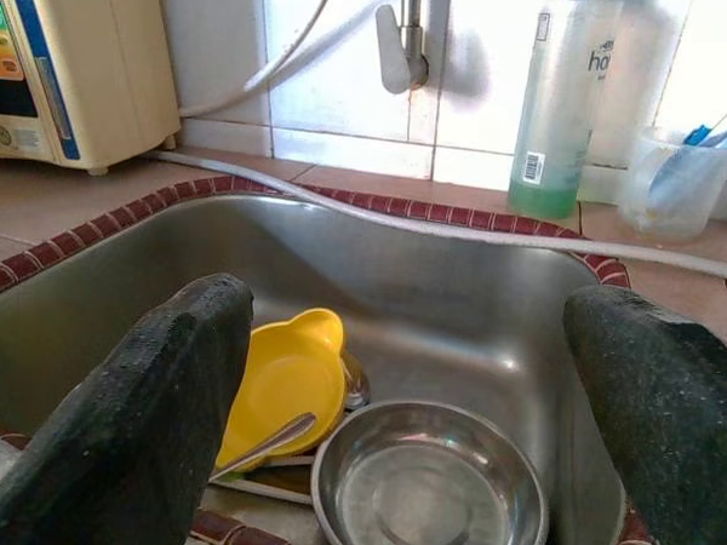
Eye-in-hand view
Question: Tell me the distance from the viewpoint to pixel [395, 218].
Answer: 43.6 centimetres

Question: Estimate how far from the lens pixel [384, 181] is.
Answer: 50.6 centimetres

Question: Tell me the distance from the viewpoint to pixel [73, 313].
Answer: 37.8 centimetres

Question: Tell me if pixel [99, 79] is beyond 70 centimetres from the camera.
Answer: no

